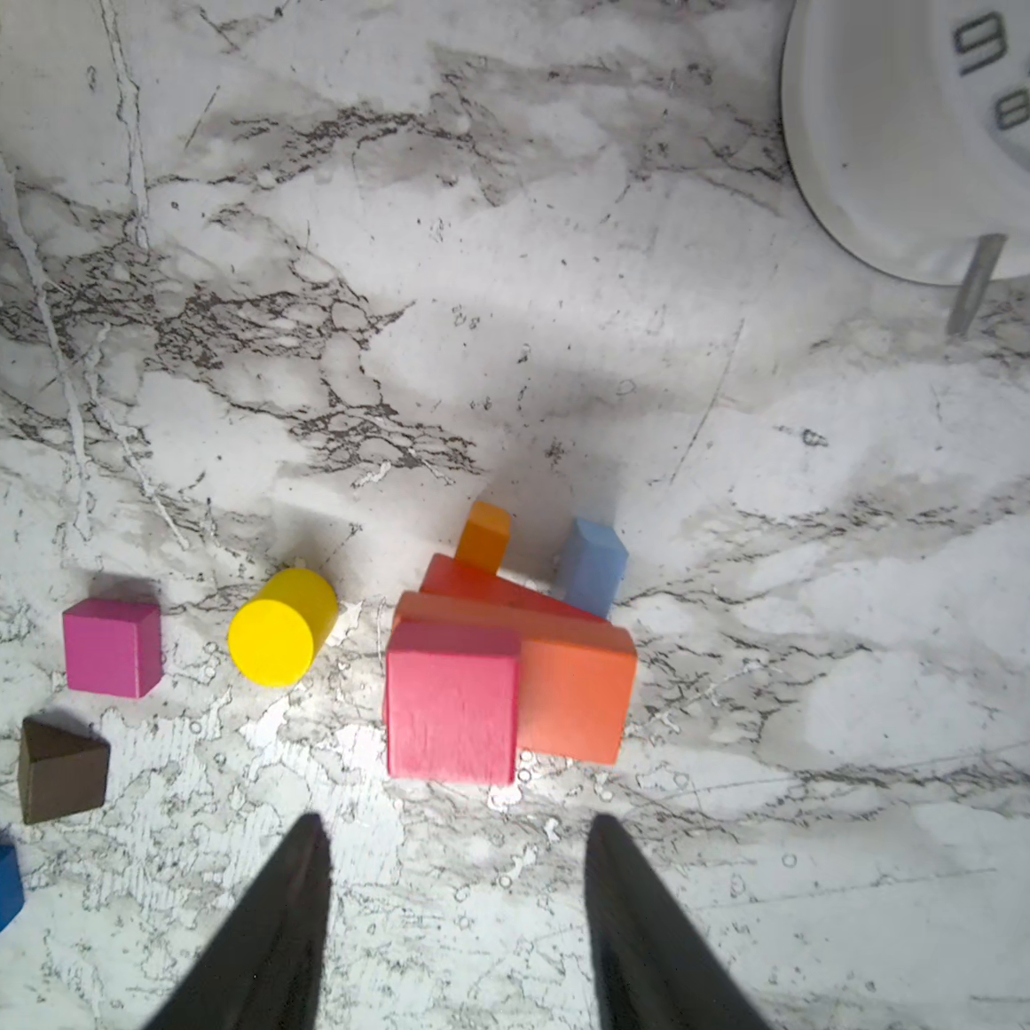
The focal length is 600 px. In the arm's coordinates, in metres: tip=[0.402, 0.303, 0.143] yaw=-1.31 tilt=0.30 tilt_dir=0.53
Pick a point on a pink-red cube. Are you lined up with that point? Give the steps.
Pink-red cube: at (452, 703)
Spot straight below the gripper: (468, 724)
Offset right in the image: about -0.003 m
Offset up in the image: about 0.004 m
Image right, in the arm's axes = (cos(yaw), sin(yaw)) = (cos(-1.31), sin(-1.31)) = (0.258, -0.966)
Image up, in the arm's axes = (-sin(yaw), cos(yaw)) = (0.966, 0.258)
Move = offset right * image right + offset up * image up = -0.003 * (0.258, -0.966) + 0.004 * (0.966, 0.258) = (0.003, 0.004) m
Goal = tip + move = (0.402, 0.303) + (0.003, 0.004) = (0.405, 0.307) m
Distance to move = sqrt(0.003^2 + 0.004^2) = 0.005 m
Lined up (within 0.02 m)? 0.005 < 0.02, so yes
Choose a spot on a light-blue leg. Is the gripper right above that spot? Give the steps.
Light-blue leg: at (590, 564)
Spot straight below the gripper: (468, 724)
Offset right in the image: about 0.035 m
Offset up in the image: about 0.018 m
Image right, in the arm's axes = (cos(yaw), sin(yaw)) = (cos(-1.31), sin(-1.31)) = (0.258, -0.966)
Image up, in the arm's axes = (-sin(yaw), cos(yaw)) = (0.966, 0.258)
Move = offset right * image right + offset up * image up = 0.035 * (0.258, -0.966) + 0.018 * (0.966, 0.258) = (0.026, -0.029) m
Goal = tip + move = (0.402, 0.303) + (0.026, -0.029) = (0.428, 0.274) m
Distance to move = sqrt(0.026^2 + (-0.029)^2) = 0.039 m
Lined up (within 0.02 m)? 0.039 >= 0.02, so no
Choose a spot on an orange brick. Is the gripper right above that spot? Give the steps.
Orange brick: at (577, 693)
Spot straight below the gripper: (468, 724)
Offset right in the image: about 0.025 m
Offset up in the image: about 0.001 m
Image right, in the arm's axes = (cos(yaw), sin(yaw)) = (cos(-1.31), sin(-1.31)) = (0.258, -0.966)
Image up, in the arm's axes = (-sin(yaw), cos(yaw)) = (0.966, 0.258)
Move = offset right * image right + offset up * image up = 0.025 * (0.258, -0.966) + 0.001 * (0.966, 0.258) = (0.007, -0.024) m
Goal = tip + move = (0.402, 0.303) + (0.007, -0.024) = (0.409, 0.279) m
Distance to move = sqrt(0.007^2 + (-0.024)^2) = 0.025 m
Lined up (within 0.02 m)? 0.025 >= 0.02, so no
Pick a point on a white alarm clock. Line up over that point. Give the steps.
White alarm clock: at (1014, 121)
Spot straight below the gripper: (468, 724)
Offset right in the image: about 0.125 m
Offset up in the image: about 0.124 m
Image right, in the arm's axes = (cos(yaw), sin(yaw)) = (cos(-1.31), sin(-1.31)) = (0.258, -0.966)
Image up, in the arm's axes = (-sin(yaw), cos(yaw)) = (0.966, 0.258)
Move = offset right * image right + offset up * image up = 0.125 * (0.258, -0.966) + 0.124 * (0.966, 0.258) = (0.152, -0.089) m
Goal = tip + move = (0.402, 0.303) + (0.152, -0.089) = (0.554, 0.214) m
Distance to move = sqrt(0.152^2 + (-0.089)^2) = 0.176 m
Already lined up (within 0.02 m)? 0.176 >= 0.02, so no
